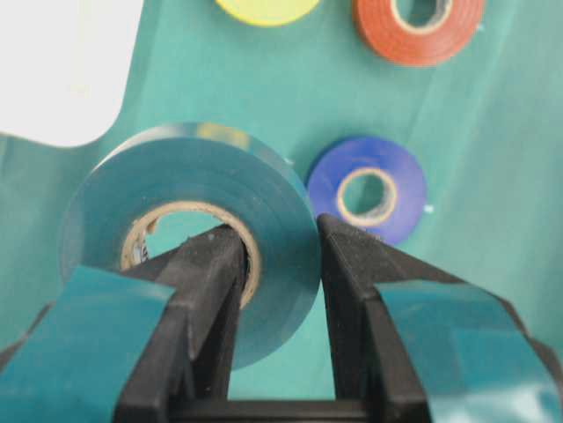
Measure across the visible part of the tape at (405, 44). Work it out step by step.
True size: about 6.8 cm
Opposite edges: (360, 33), (473, 33)
Size in pixels = 473 - 360 = 113 px
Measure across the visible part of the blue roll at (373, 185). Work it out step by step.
True size: about 7.5 cm
Opposite edges: (315, 162), (423, 206)
Size in pixels = sqrt((423 - 315)^2 + (206 - 162)^2) = 117 px
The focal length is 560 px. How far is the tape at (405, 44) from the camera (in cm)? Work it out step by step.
Distance from the camera = focal length * true size / size in pixels = 560 * 6.8 / 113 = 33.7 cm
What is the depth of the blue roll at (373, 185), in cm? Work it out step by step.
Distance from the camera = focal length * true size / size in pixels = 560 * 7.5 / 117 = 35.9 cm
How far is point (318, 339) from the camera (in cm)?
39.3
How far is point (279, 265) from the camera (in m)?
0.153
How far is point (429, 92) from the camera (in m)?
0.356
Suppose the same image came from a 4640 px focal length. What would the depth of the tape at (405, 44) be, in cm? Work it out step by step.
Distance from the camera = focal length * true size / size in pixels = 4640 * 6.8 / 113 = 279.2 cm
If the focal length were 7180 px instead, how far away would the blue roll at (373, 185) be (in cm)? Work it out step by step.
Distance from the camera = focal length * true size / size in pixels = 7180 * 7.5 / 117 = 460.3 cm
